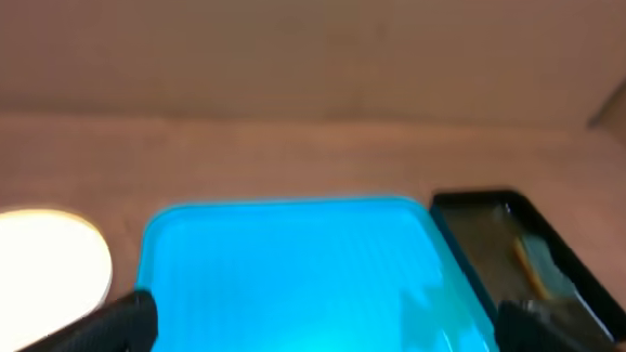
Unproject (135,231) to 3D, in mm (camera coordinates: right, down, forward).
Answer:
(-223, 70, 449)

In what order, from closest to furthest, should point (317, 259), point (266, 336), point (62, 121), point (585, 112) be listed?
point (266, 336), point (317, 259), point (62, 121), point (585, 112)

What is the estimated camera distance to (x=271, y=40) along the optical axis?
608 millimetres

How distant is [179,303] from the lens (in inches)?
15.37

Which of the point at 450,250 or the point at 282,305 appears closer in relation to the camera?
the point at 282,305

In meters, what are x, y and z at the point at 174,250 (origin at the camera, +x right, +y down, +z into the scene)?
(-0.169, 0.092, 0.435)

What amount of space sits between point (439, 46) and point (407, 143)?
19.9 centimetres

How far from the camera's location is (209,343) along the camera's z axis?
0.365 metres

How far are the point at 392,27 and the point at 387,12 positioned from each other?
3.1 centimetres

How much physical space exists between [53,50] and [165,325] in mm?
460

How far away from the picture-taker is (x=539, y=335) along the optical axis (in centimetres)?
7.4

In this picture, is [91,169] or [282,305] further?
[91,169]

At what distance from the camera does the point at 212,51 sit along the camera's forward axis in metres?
0.600

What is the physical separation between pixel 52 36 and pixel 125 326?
2.027 ft

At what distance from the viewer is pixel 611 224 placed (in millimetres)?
623

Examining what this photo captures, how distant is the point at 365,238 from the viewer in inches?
19.64

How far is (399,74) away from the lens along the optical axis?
711mm

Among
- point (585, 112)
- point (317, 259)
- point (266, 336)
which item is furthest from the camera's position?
point (585, 112)

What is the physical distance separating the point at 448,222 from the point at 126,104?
591 millimetres

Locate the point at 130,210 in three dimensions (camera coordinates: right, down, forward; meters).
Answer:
(-0.239, 0.046, 0.469)

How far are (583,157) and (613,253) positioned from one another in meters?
0.293

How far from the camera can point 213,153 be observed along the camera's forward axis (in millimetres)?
574
